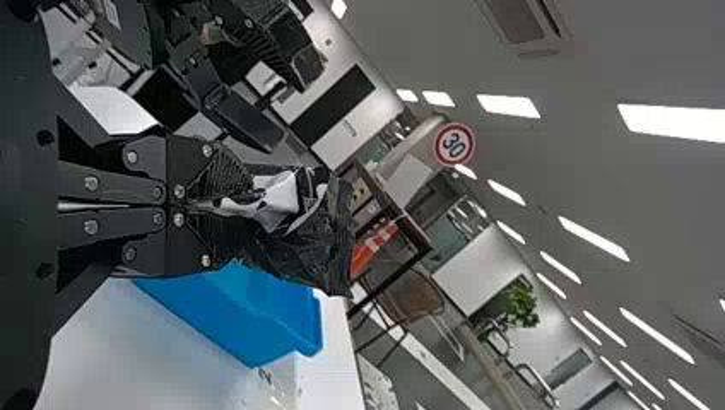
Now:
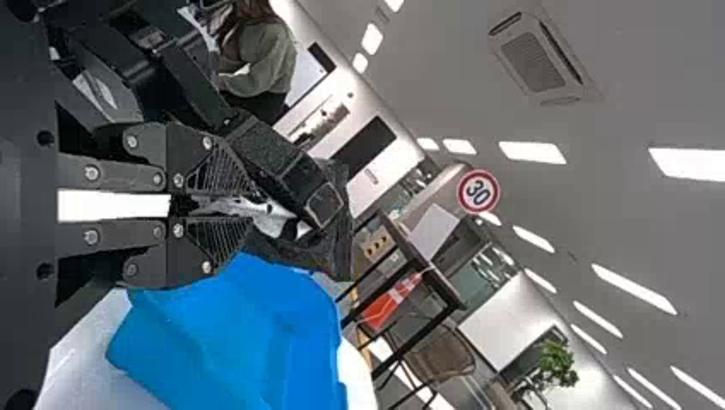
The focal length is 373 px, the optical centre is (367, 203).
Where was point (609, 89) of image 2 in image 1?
[585, 43]
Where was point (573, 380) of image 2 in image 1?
[535, 321]
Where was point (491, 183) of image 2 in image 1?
[467, 136]
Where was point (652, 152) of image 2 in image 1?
[621, 109]
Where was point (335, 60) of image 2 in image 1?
[313, 4]
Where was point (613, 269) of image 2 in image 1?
[577, 221]
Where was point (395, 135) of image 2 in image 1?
[374, 86]
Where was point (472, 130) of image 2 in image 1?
[450, 82]
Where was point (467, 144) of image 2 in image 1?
[445, 96]
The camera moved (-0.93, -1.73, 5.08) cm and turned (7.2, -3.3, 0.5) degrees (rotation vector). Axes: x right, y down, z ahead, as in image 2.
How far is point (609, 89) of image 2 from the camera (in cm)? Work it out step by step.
In image 1: (585, 43)
Lens distortion: small
Corrected for the turn = (585, 43) rotated by (-7.2, 3.3, -0.5) degrees = (603, 89)
Parallax in x = 603 − 609 = -6 px, too small to triangulate
Depth ≈ 256.8 cm
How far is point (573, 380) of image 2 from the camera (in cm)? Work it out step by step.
In image 1: (535, 321)
Lens distortion: small
Corrected for the turn = (535, 321) rotated by (-7.2, 3.3, -0.5) degrees = (572, 378)
Parallax in y = 378 − 380 = -2 px, too small to triangulate
Depth ≈ 672.6 cm
